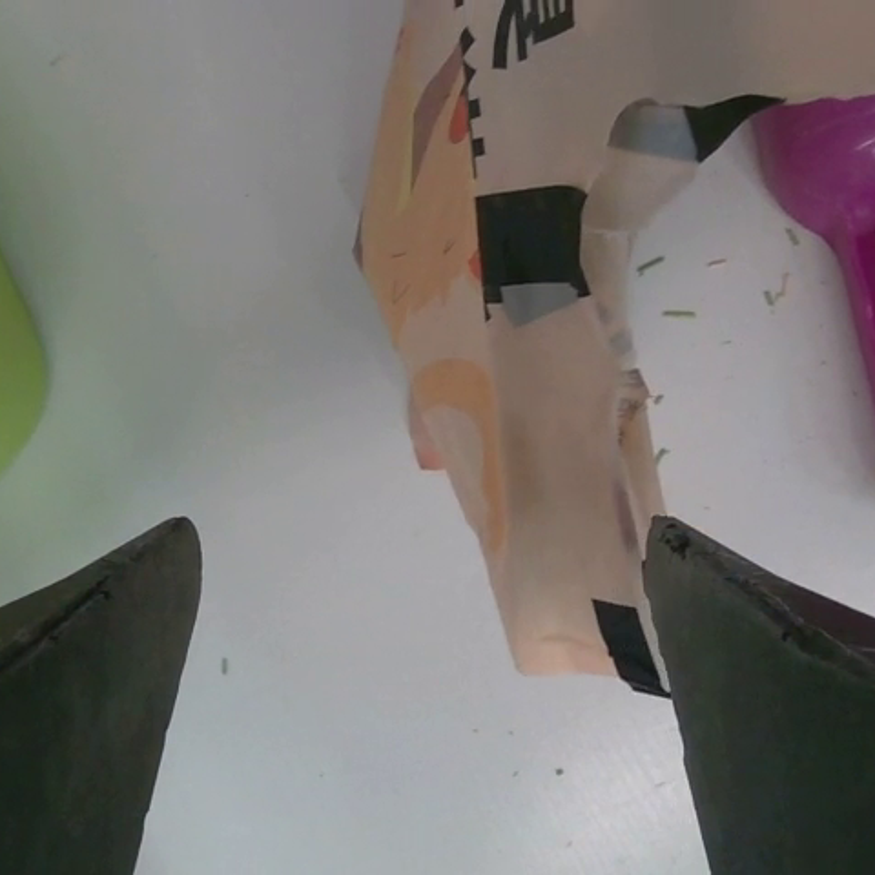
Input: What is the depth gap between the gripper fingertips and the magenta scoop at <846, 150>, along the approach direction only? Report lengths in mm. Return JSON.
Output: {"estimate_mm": 161}
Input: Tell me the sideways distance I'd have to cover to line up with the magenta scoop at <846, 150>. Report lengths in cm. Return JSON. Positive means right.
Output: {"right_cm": 14.3}
